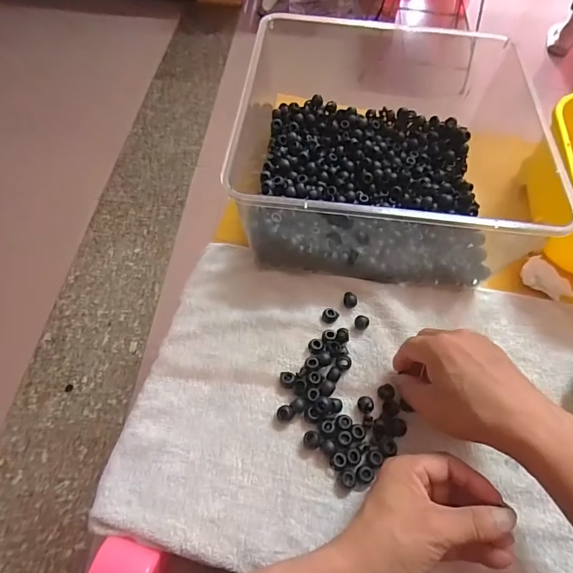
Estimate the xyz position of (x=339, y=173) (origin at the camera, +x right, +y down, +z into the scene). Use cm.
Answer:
(6.8, -14.6, 51.4)

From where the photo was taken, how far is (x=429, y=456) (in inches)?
12.54

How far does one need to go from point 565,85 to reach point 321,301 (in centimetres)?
181.6

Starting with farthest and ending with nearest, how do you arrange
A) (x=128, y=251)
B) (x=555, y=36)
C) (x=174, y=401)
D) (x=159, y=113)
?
1. (x=555, y=36)
2. (x=159, y=113)
3. (x=128, y=251)
4. (x=174, y=401)

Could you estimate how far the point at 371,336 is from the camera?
42.1 cm

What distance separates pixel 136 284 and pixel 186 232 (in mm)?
191

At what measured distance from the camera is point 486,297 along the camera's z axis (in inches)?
17.76

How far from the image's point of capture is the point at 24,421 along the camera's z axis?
2.723 ft

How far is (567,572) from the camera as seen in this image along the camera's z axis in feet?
1.079

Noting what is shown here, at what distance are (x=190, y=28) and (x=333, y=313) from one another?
5.746 ft

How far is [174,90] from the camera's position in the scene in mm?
1468

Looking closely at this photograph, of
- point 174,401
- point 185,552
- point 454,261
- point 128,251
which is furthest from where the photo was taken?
point 128,251

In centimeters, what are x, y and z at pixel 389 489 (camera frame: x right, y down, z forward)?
(7.6, 15.0, 29.6)

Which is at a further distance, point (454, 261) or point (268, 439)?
point (454, 261)

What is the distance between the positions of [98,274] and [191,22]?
130.1 centimetres

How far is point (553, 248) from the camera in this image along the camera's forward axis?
1.514 feet

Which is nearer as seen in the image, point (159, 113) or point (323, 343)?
point (323, 343)

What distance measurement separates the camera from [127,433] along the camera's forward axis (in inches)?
14.24

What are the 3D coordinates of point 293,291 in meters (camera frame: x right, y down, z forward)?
(0.008, 0.006, 0.444)

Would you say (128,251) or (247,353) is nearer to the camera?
(247,353)

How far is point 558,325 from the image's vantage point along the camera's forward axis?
1.440ft

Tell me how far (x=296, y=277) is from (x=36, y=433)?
711 millimetres

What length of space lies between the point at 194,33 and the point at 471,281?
172.2 centimetres
